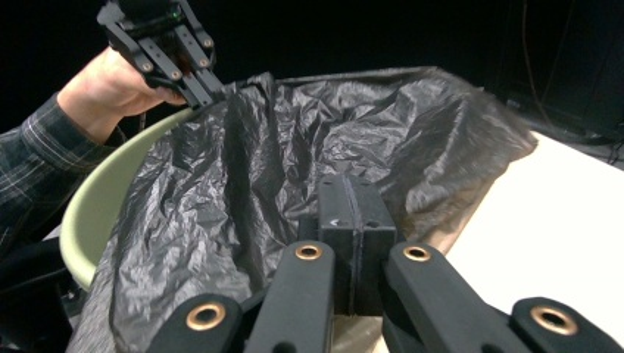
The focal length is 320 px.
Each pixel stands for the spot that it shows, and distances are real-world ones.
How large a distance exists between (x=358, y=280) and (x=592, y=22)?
1622mm

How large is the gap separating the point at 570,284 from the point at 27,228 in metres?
0.585

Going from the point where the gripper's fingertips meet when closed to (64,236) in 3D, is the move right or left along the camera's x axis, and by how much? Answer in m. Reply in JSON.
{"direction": "left", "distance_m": 0.141}

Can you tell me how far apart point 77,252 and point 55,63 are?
3.706 feet

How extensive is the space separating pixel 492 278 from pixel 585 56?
1414 mm

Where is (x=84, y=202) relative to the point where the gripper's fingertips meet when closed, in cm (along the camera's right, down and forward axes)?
(-15.0, 1.0, 8.5)

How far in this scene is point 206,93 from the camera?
241mm

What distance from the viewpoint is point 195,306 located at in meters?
0.054

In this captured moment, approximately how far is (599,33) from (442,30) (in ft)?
1.801

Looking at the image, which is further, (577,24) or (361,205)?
(577,24)

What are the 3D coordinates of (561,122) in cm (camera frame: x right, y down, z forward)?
(112.0, -24.0, 142.3)

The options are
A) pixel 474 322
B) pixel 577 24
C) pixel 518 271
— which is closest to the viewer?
pixel 474 322

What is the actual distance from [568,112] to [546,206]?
135.9 centimetres

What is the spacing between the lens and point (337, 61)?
4.168 feet

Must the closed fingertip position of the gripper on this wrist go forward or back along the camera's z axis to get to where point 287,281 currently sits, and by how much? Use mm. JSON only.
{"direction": "back", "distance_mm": 52}

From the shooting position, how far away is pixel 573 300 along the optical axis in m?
0.285

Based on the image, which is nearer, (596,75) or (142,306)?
(142,306)

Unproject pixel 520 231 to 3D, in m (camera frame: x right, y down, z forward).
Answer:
(0.231, 0.061, 0.351)

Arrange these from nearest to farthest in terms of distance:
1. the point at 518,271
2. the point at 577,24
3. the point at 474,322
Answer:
the point at 474,322, the point at 518,271, the point at 577,24

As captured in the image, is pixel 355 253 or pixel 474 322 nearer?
pixel 474 322

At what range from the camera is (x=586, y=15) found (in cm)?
118.1

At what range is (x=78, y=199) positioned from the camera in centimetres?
19.6

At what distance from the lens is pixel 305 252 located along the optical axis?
0.071 meters

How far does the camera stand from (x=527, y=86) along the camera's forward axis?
1435 mm

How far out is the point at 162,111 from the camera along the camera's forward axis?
1.065 metres

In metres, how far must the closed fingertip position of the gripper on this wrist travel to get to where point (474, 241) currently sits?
0.300

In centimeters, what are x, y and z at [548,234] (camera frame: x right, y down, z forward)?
(25.5, 6.3, 34.1)
